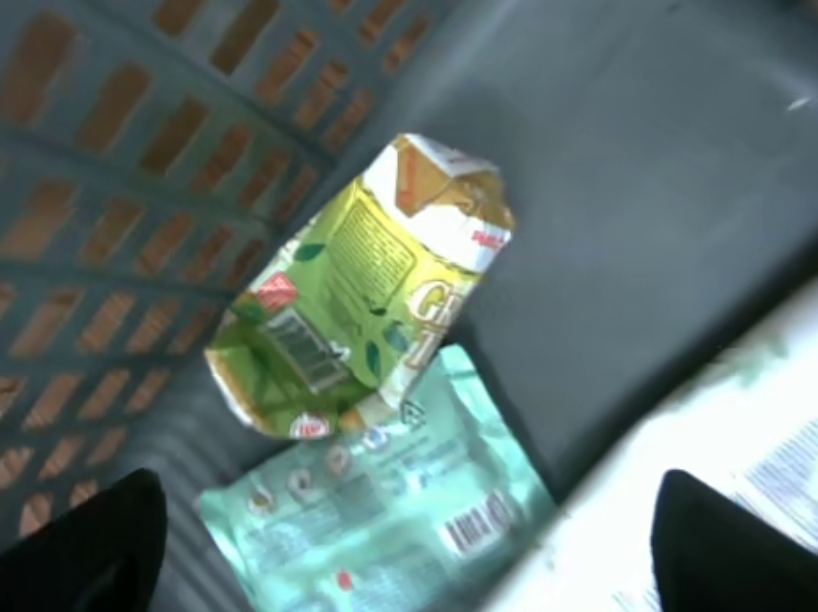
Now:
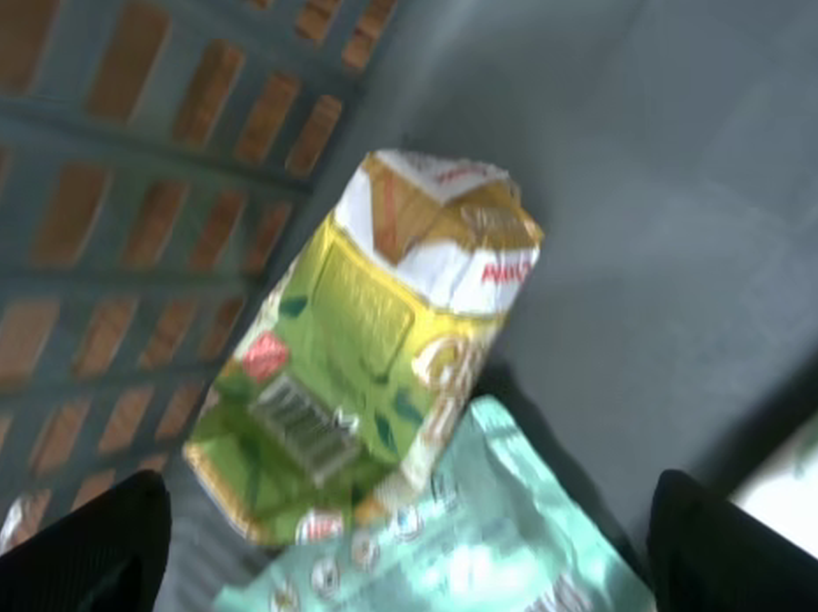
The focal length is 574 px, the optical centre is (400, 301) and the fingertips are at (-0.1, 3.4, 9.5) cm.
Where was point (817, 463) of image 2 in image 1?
[691, 403]
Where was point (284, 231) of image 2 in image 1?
[307, 193]
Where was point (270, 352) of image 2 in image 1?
[280, 289]
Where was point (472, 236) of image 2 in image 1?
[470, 204]
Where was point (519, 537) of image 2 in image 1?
[466, 456]
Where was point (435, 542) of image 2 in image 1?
[398, 457]
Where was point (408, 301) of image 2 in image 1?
[413, 248]
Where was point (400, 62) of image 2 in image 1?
[420, 78]
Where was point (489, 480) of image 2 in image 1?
[448, 410]
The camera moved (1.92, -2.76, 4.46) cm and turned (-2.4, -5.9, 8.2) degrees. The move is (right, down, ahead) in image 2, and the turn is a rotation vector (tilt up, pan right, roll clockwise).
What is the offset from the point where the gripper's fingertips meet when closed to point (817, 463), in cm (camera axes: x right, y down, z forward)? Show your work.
Match in image 1: (691, 403)
Lens distortion: small
Without the rotation = (691, 403) rotated by (2.4, 5.9, -8.2) degrees = (779, 335)
Disparity in y = 335 - 463 = -128 px
Pixels from centre = 335 - 301 = 34 px
Depth = (focal length · move down - pixels from centre · move ahead) / disparity = (574 · (-2.76) - 34 · 4.46) / (-128) = (-1584.24 - 151.64) / (-128) = -1735.88 / (-128) = 13.6 cm
Right of the camera = (x - centre x) · depth / focal length = (817 - 400) · 13.6 / 574 = 9.9 cm
Down from the camera = (y - centre y) · depth / focal length = (463 - 301) · 13.6 / 574 = 3.8 cm
From the fingertips = (right, down, depth) - fingertips = (9.9, 3.8, 13.6) - (-0.1, 3.4, 9.5) = (10.0, 0.4, 4.1) cm
Between the fingers? no
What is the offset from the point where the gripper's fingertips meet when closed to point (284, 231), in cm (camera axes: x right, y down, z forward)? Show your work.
Match in image 1: (307, 193)
Lens distortion: small
Without the rotation = (307, 193) rotated by (2.4, 5.9, -8.2) degrees = (350, 180)
Disparity in x = 350 - 284 = 66 px
Pixels from centre = 350 - 400 = -50 px
Depth = (focal length · move right - pixels from centre · move ahead) / disparity = (574 · 1.92 - (-50) · 4.46) / 66 = (1102.08 - (-223)) / 66 = 1325.08 / 66 = 20.1 cm
Right of the camera = (x - centre x) · depth / focal length = (284 - 400) · 20.1 / 574 = -4.1 cm
Down from the camera = (y - centre y) · depth / focal length = (231 - 301) · 20.1 / 574 = -2.5 cm
From the fingertips = (right, down, depth) - fingertips = (-4.1, -2.5, 20.1) - (-0.1, 3.4, 9.5) = (-4.0, -5.9, 10.6) cm
Between the fingers? no
